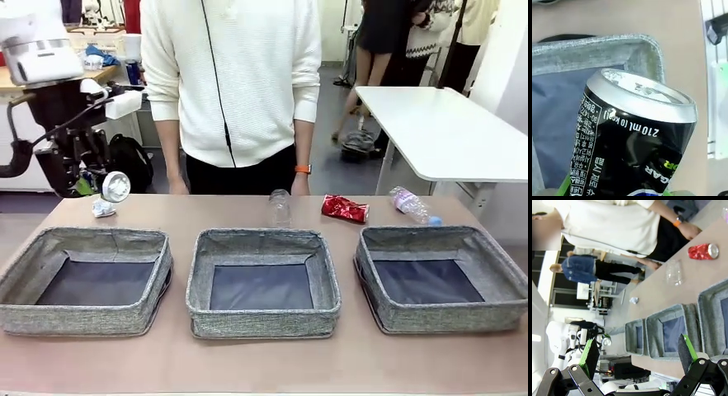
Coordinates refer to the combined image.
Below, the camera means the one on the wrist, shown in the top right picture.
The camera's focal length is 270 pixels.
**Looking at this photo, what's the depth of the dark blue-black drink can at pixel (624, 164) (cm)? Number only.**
10.2

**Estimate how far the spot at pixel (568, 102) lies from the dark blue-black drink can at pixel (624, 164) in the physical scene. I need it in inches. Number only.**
11.6

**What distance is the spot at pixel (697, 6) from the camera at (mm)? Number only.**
400

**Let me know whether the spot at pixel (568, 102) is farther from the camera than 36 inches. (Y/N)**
N

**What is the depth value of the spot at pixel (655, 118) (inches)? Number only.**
3.9

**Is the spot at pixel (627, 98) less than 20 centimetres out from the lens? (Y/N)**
Y

